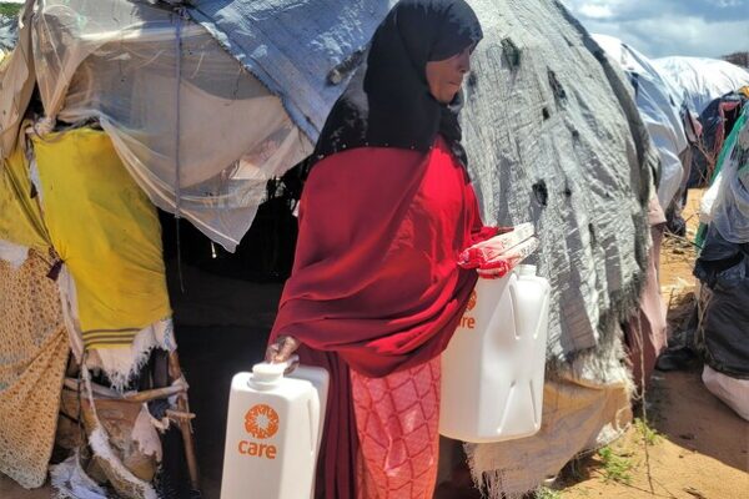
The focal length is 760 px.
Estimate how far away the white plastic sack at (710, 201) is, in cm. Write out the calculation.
Opposite edges: (719, 172), (705, 224)
True size ≈ 38.7 cm
Size in pixels = √((719 - 705)² + (224 - 172)²) = 54 px
Depth = focal length · true size / size in pixels = 760 · 38.7 / 54 = 544.7 cm
